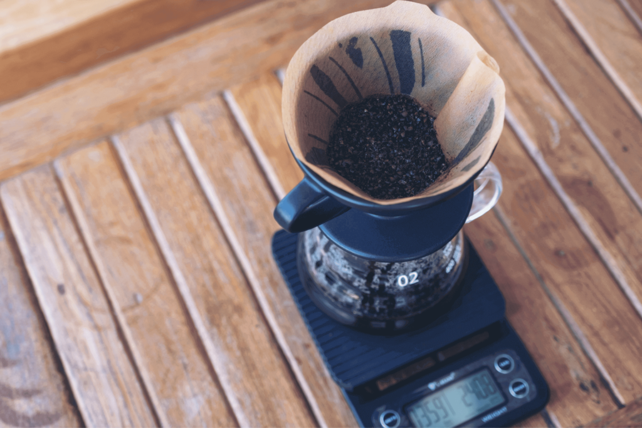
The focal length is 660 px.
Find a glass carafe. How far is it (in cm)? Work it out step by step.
Position in the image: (388, 281)
Opposite edges: (313, 300), (498, 198)
Apparent span = sqrt((498 - 313)**2 + (300 - 198)**2) = 211 px
Physical span ~ 13.8 cm
Distance = focal length * physical span / apparent span = 660 * 13.8 / 211 = 43.2 cm
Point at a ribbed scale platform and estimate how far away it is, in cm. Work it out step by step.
Position in the image: (395, 349)
Opposite edges: (306, 323), (501, 319)
Apparent span = sqrt((501 - 306)**2 + (323 - 319)**2) = 195 px
Physical span ~ 13.5 cm
Distance = focal length * physical span / apparent span = 660 * 13.5 / 195 = 45.7 cm
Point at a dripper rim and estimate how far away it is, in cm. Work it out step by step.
Position in the image: (378, 207)
Opposite edges: (303, 172), (471, 183)
Apparent span = sqrt((471 - 303)**2 + (183 - 172)**2) = 168 px
Physical span ~ 7.8 cm
Distance = focal length * physical span / apparent span = 660 * 7.8 / 168 = 30.6 cm
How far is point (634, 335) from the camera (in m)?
0.49
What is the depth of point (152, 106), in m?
0.56
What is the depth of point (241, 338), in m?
0.50
